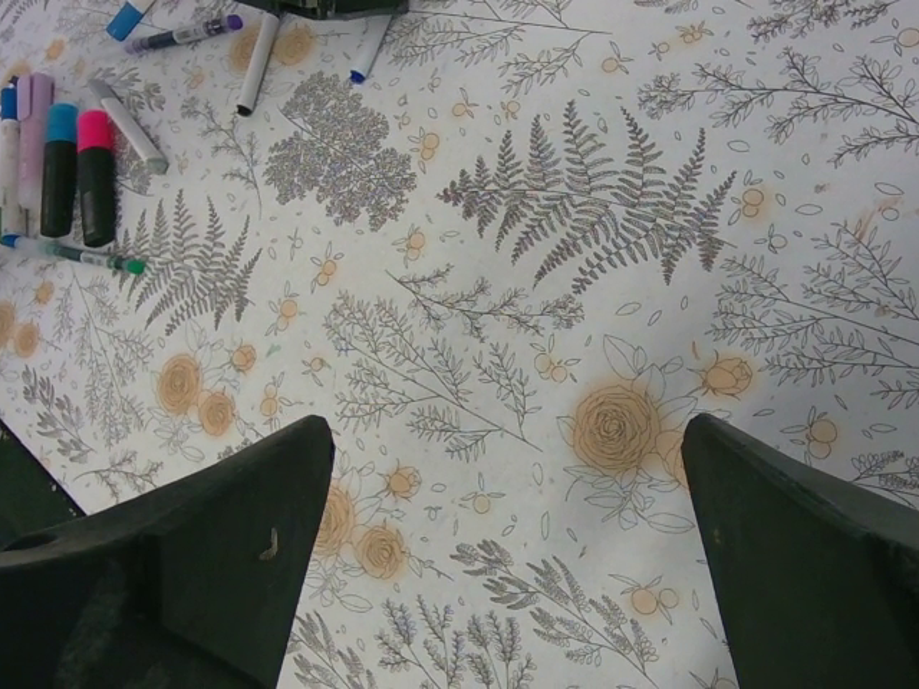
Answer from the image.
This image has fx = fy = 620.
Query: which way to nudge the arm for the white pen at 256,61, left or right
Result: Left for the white pen at 256,61.
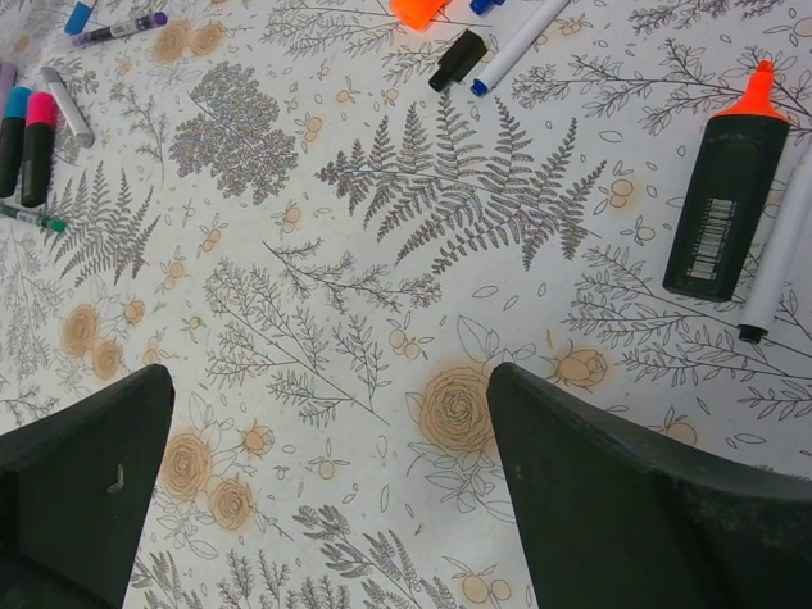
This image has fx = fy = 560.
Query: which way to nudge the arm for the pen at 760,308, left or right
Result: Right for the pen at 760,308.
